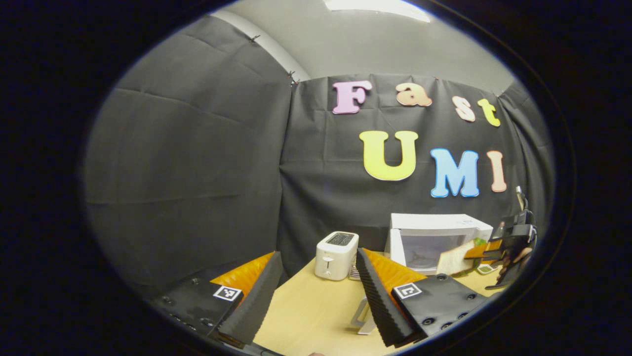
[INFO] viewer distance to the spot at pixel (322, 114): 104.4 centimeters
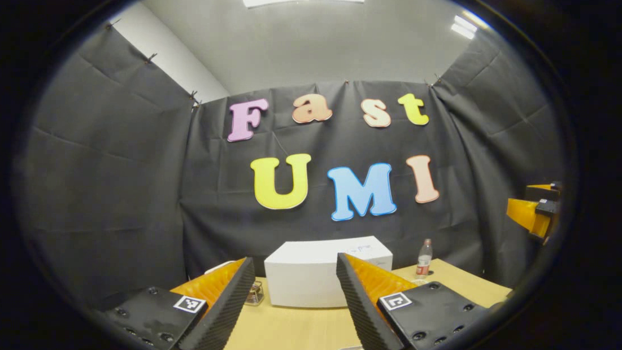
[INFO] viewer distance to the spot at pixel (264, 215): 95.3 centimeters
